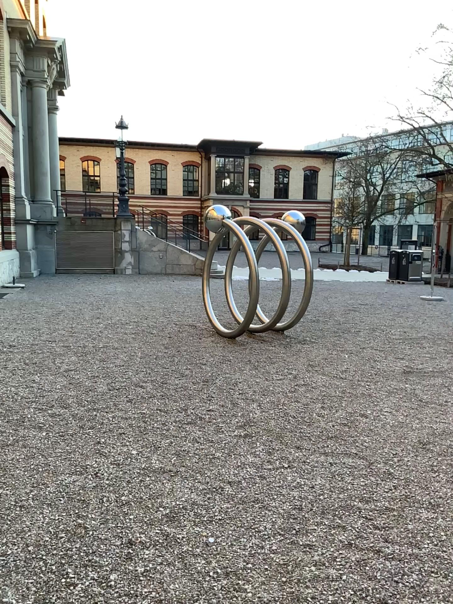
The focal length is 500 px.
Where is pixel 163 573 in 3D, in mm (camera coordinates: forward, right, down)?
(2426, -305, 1350)

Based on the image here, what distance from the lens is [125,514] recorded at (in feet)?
9.56

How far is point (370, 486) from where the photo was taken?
334 centimetres

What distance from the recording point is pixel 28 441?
153 inches

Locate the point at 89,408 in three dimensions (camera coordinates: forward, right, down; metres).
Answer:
(4.57, -1.24, 1.03)

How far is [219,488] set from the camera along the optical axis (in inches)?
128

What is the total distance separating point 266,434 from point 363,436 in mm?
804

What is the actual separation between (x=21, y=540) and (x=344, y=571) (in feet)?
5.54

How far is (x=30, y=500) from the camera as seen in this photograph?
3.06 meters

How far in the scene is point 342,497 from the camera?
3178mm

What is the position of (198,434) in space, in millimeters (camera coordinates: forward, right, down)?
(4121, -225, 1145)

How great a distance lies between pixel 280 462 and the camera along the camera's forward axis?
12.0ft

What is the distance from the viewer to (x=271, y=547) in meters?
2.66

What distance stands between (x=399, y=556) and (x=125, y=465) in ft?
6.13

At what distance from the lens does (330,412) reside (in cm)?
464
